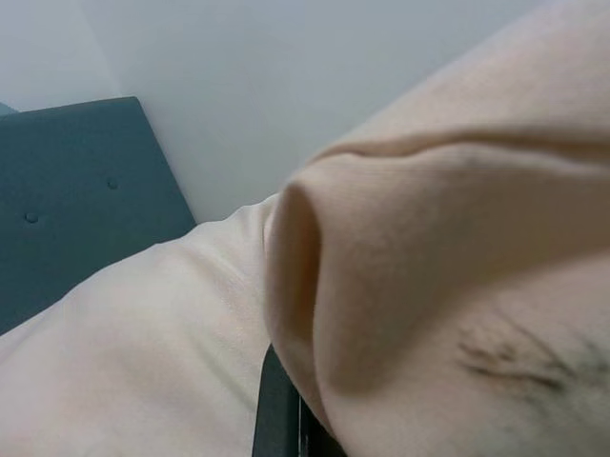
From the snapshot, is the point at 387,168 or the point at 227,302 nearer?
the point at 387,168

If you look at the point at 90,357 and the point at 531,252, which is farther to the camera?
the point at 90,357

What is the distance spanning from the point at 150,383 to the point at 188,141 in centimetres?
97.4

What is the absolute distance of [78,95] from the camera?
3.118 feet

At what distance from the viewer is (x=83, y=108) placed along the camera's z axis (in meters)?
0.86

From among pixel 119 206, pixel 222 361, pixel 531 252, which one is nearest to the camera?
pixel 531 252

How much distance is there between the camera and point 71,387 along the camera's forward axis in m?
0.11

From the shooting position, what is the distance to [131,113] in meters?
0.98

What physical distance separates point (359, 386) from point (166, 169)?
1.07m

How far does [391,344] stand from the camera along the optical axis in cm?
6.2

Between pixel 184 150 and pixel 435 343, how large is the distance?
104.0 centimetres

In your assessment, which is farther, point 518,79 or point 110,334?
point 110,334

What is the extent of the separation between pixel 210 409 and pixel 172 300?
3.9 cm

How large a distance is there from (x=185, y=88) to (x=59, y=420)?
3.151 ft

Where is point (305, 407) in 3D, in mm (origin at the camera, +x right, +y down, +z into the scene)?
(0, 32, 69)

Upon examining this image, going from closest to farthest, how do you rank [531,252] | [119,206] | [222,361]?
[531,252] < [222,361] < [119,206]

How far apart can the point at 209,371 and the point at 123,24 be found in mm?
1068

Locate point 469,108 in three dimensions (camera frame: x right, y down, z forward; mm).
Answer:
(25, -19, 62)

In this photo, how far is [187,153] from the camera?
102.0 centimetres

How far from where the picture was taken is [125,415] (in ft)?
0.33

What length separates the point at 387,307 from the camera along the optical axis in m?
0.06

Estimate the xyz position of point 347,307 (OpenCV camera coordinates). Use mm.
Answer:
(6, 13, 62)

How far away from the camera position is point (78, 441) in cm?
9.6
